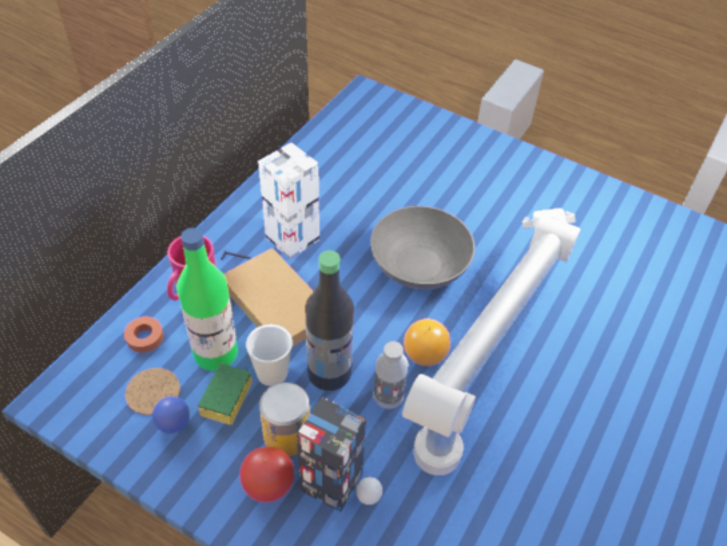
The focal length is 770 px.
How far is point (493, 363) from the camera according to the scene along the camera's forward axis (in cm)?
136.0

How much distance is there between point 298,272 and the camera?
58.26 inches

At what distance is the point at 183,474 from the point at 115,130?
0.66 metres

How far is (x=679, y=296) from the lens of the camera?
147.1cm

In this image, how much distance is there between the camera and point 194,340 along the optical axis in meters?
1.28

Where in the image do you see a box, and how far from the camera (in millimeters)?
(330,454), 1050 millimeters

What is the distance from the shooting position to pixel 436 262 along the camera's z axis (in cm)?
150.0

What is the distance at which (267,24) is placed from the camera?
1.74 metres

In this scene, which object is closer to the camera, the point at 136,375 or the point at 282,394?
the point at 282,394

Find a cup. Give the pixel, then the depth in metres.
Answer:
(270, 348), 1.325 metres

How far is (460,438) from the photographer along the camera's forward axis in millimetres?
1229

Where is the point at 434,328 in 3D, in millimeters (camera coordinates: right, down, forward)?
(122, 95, 1314)

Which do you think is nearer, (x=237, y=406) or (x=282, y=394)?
(x=282, y=394)

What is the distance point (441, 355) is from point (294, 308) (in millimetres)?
277

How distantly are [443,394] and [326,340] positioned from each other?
0.949 feet

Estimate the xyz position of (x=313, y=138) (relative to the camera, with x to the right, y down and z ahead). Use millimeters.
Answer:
(-112, -301, 1728)

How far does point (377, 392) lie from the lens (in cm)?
127.7

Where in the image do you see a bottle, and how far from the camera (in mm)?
(206, 305), 1197 mm

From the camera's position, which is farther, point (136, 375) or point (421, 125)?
point (421, 125)

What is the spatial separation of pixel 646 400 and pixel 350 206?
68.6 cm
